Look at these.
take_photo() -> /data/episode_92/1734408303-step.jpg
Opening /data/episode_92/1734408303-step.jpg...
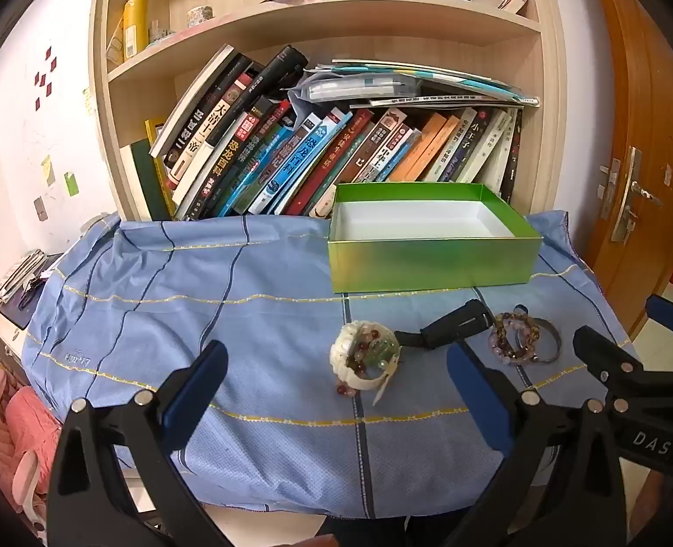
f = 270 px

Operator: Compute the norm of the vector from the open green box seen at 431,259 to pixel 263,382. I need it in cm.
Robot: Approximately 22.1cm.
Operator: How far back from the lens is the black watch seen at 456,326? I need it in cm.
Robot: About 24.0cm.
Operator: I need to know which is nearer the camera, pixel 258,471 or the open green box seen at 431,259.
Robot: Looks like pixel 258,471.
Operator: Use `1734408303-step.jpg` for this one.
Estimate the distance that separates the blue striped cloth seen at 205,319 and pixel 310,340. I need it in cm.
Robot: I get 14.1cm.
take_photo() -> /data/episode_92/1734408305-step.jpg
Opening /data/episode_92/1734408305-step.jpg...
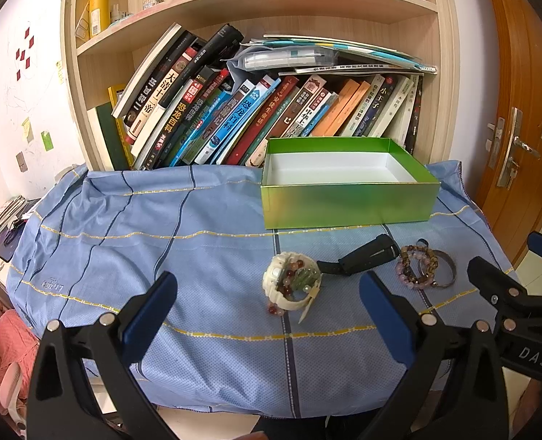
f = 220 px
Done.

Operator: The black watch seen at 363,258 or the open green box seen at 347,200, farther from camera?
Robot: The open green box sits farther back.
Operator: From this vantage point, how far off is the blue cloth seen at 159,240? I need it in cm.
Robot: It's about 32.5cm away.
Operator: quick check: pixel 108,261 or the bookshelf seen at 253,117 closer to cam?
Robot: That's pixel 108,261.
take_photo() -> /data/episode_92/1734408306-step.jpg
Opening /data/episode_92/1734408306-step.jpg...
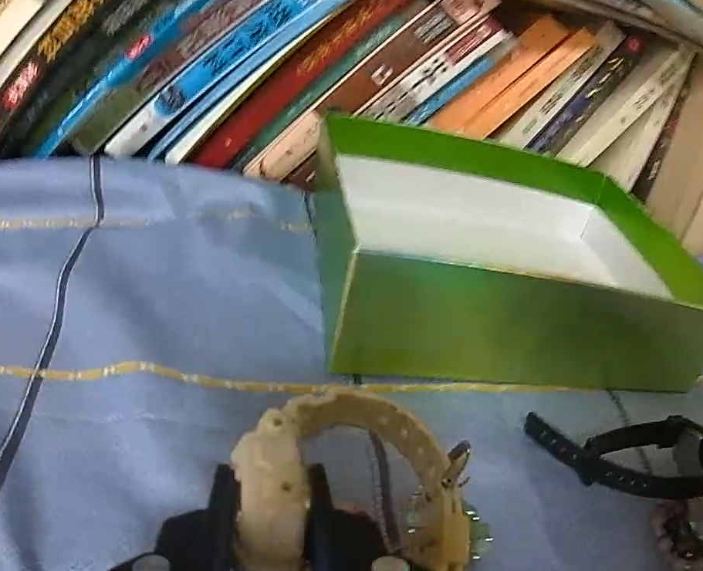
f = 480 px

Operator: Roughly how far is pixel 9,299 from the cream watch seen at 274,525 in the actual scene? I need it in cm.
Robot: The distance is about 24.4cm.
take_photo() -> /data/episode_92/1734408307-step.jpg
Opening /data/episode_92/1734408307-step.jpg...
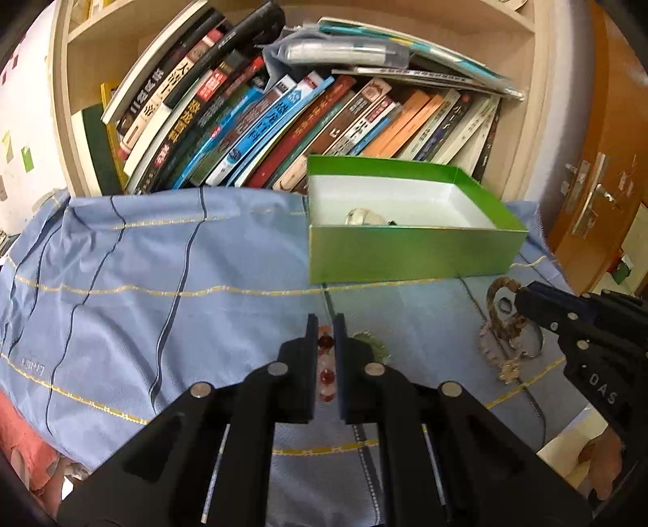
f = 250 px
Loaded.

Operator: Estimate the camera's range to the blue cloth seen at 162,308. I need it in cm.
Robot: The blue cloth seen at 162,308 sits about 22.2cm away.
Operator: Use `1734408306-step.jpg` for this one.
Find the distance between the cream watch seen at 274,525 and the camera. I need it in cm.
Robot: Looks like 8.9cm.
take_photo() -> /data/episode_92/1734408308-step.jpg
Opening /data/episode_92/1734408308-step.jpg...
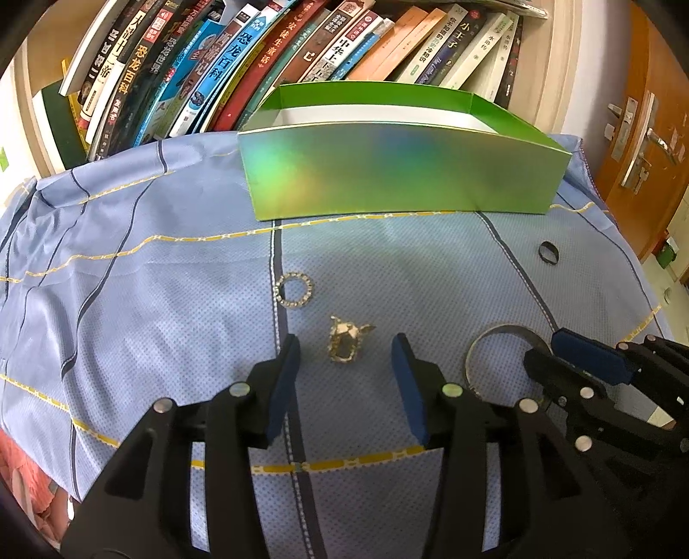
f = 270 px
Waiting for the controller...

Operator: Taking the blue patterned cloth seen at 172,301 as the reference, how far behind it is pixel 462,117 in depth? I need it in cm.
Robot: Something like 16.9cm.
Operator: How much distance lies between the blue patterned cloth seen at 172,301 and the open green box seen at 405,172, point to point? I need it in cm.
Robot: ~17.7cm
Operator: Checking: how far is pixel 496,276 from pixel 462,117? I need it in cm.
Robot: ~28.6cm
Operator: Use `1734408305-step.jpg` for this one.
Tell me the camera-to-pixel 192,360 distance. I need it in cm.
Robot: Roughly 17.5cm from the viewpoint.
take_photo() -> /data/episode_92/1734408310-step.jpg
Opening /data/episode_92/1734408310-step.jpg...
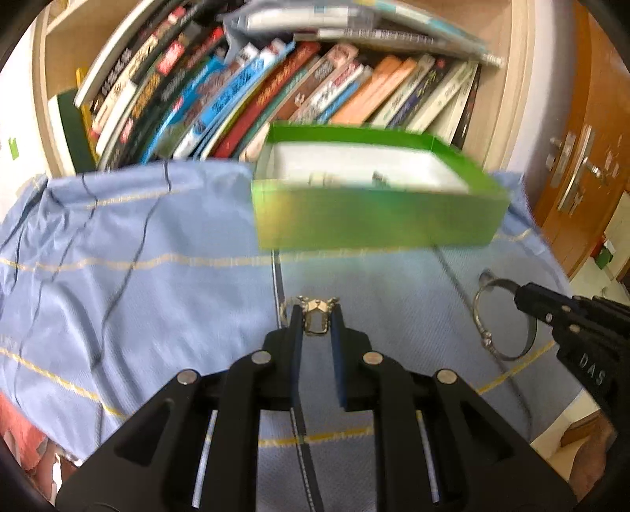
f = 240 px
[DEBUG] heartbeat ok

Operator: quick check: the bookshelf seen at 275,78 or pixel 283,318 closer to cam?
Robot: Pixel 283,318 is the nearer one.
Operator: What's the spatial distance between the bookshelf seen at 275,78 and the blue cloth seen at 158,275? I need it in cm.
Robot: 29.5cm or so.
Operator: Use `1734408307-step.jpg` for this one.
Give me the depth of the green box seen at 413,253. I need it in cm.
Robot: Close to 24.3cm.
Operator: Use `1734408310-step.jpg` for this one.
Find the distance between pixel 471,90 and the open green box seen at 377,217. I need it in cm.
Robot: approx 35.2cm
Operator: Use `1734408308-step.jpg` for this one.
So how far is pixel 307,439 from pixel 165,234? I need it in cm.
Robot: About 19.5cm, straight-line.
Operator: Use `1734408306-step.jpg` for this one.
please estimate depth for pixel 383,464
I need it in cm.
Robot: The depth is 19.7cm.
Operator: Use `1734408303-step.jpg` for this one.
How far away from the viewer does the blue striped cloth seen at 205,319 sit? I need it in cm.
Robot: 30.4cm.
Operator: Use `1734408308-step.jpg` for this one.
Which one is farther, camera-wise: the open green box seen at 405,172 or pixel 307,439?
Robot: The more distant is the open green box seen at 405,172.
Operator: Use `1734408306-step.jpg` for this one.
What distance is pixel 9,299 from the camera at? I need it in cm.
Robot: 23.4cm or so.
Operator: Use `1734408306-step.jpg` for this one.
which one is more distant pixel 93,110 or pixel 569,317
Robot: Pixel 93,110 is further away.
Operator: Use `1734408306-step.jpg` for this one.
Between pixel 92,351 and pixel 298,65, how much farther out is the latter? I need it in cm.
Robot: 11.6cm, approximately.
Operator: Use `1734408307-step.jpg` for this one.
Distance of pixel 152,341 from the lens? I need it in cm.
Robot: I'd say 18.7cm.
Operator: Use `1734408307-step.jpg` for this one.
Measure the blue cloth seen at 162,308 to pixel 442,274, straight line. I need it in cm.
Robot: Around 31.7cm, point to point.
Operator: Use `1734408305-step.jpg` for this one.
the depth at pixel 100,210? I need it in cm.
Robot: Roughly 39.4cm from the viewpoint.
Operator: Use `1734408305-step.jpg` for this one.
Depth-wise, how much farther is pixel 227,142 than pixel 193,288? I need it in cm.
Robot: Pixel 227,142 is farther by 20.0cm.
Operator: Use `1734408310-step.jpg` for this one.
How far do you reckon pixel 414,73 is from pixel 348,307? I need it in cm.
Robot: It's about 36.6cm.
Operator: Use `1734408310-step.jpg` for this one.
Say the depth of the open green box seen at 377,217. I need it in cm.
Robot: About 20.9cm from the camera.
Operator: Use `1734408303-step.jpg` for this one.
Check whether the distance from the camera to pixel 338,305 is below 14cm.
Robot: no
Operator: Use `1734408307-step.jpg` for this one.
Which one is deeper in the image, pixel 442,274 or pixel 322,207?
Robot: Pixel 322,207 is further away.
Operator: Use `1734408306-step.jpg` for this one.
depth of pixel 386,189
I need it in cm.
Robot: It's roughly 39.3cm from the lens.
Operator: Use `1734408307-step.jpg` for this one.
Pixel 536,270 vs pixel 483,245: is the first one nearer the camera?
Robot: no
